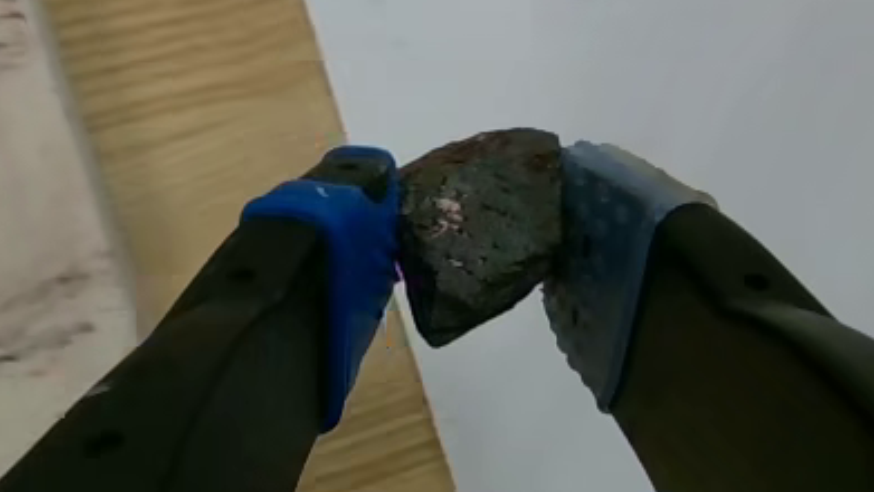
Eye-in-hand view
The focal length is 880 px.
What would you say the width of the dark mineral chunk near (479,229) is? Around 2 cm
